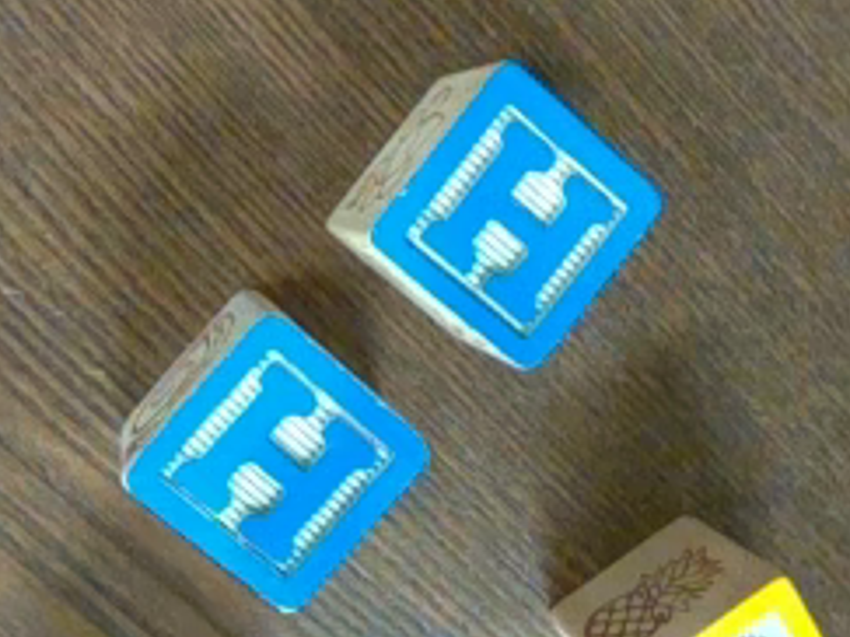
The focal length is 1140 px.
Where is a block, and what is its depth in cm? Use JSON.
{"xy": [494, 215], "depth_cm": 14.8}
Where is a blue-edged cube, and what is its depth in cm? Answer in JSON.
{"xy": [271, 456], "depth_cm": 14.8}
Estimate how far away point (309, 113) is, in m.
0.17
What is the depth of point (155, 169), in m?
0.17
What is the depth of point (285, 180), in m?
0.17
